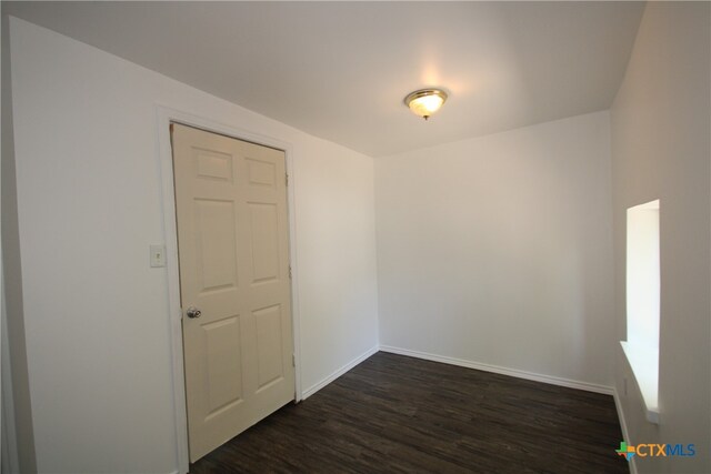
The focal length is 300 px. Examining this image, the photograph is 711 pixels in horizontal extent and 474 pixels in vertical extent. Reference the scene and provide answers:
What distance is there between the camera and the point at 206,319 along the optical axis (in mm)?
1953

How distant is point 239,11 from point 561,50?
1624 mm

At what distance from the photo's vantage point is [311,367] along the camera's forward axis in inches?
109

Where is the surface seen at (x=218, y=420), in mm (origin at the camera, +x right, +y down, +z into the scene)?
(-918, 1226, 2008)

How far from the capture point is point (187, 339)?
1847 mm

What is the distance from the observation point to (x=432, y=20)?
1358 millimetres

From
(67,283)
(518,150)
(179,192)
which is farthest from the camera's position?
(518,150)

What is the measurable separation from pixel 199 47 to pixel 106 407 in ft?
6.11

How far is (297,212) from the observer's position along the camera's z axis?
2662 millimetres

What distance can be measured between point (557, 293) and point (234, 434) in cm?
290

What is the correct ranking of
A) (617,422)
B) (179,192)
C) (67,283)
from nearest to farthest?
(67,283) < (179,192) < (617,422)

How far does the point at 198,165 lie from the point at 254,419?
1.87m

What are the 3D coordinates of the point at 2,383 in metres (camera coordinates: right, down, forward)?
(-1.40, 0.58, 1.20)

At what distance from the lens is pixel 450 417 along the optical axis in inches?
91.4

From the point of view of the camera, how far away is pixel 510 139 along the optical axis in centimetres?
292

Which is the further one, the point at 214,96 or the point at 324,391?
the point at 324,391

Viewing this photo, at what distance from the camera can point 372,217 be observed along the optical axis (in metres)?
3.73

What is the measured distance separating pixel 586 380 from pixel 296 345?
8.40 feet

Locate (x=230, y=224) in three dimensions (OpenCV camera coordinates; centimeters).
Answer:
(-88, -9, 210)

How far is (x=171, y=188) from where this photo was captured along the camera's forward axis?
1.77 metres

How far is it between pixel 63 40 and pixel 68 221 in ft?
2.75

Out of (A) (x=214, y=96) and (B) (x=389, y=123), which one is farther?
(B) (x=389, y=123)

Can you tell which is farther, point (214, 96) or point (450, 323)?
point (450, 323)
